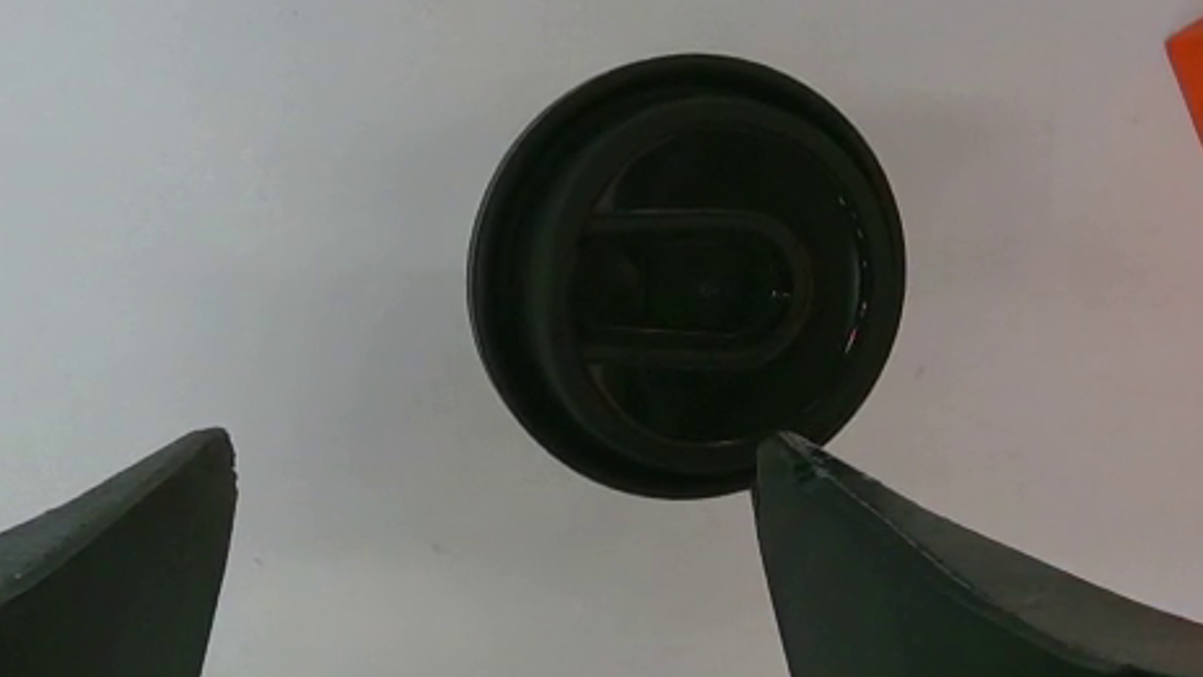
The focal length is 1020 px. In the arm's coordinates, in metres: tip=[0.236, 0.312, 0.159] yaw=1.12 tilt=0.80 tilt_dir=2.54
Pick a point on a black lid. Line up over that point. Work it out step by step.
Black lid: pixel (685, 247)
Where the gripper would land: (422, 350)
Offset right in the image ≈ 0.043 m
Offset up in the image ≈ 0.030 m
Image right, in the arm's axes = (cos(yaw), sin(yaw)) = (cos(1.12), sin(1.12)) = (0.436, 0.900)
Image up, in the arm's axes = (-sin(yaw), cos(yaw)) = (-0.900, 0.436)
Move = offset right * image right + offset up * image up = 0.043 * (0.436, 0.900) + 0.030 * (-0.900, 0.436) = (-0.008, 0.052) m
Goal = tip + move = (0.236, 0.312) + (-0.008, 0.052) = (0.228, 0.364) m
Length of the move = sqrt((-0.008)^2 + 0.052^2) = 0.053 m
Lined up already (within 0.02 m)? 0.053 >= 0.02, so no
